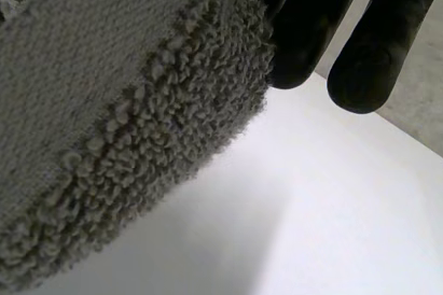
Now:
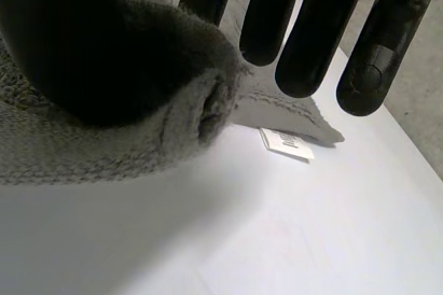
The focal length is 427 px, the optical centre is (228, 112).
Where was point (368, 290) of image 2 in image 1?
[335, 269]
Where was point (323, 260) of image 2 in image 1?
[279, 260]
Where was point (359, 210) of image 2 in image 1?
[307, 191]
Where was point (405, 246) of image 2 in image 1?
[366, 205]
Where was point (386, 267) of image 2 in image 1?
[349, 237]
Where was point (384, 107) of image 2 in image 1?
[314, 73]
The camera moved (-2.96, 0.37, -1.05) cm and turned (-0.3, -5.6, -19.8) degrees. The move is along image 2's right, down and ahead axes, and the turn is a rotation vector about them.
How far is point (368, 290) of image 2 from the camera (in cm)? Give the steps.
Match in image 1: (335, 269)
Lens distortion: small
Without the rotation = (335, 269) rotated by (0.3, 5.6, 19.8) degrees = (318, 305)
Shift in x = 318 − 368 = -50 px
Pixels from centre = 318 − 228 = 90 px
Depth = (focal length × move right − pixels from centre × move ahead) ÷ shift = (427 × (-2.96) − 90 × (-1.05)) ÷ (-50) = (-1263.92 − (-94.5)) ÷ (-50) = -1169.42 ÷ (-50) = 23.4 cm
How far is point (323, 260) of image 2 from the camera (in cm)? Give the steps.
Match in image 1: (279, 260)
Lens distortion: small
Without the rotation = (279, 260) rotated by (0.3, 5.6, 19.8) degrees = (267, 275)
Shift in x = 267 − 323 = -56 px
Pixels from centre = 267 − 228 = 39 px
Depth = (focal length × move right − pixels from centre × move ahead) ÷ shift = (427 × (-2.96) − 39 × (-1.05)) ÷ (-56) = (-1263.92 − (-40.95)) ÷ (-56) = -1222.97 ÷ (-56) = 21.8 cm
